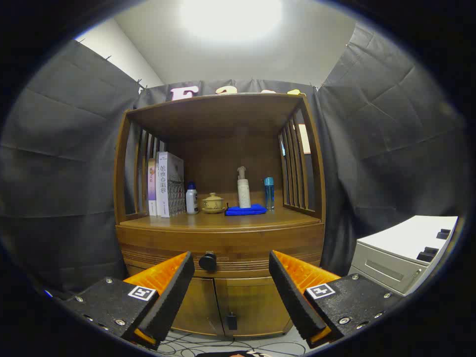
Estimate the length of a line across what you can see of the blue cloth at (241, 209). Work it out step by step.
True size ~ 15.3 cm
Endpoints: (226, 211), (266, 208)
Size in the image = sqrt((266 - 226)**2 + (211 - 208)**2) = 40 px
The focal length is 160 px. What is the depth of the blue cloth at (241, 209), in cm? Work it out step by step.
Distance from the camera = focal length * true size / size in the image = 160 * 15.3 / 40 = 61.2 cm
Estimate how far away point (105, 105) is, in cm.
82.3
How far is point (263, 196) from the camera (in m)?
0.81
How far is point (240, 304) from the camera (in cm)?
33.1
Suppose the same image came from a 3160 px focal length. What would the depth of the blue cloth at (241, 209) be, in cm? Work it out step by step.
Distance from the camera = focal length * true size / size in the image = 3160 * 15.3 / 40 = 1208.7 cm
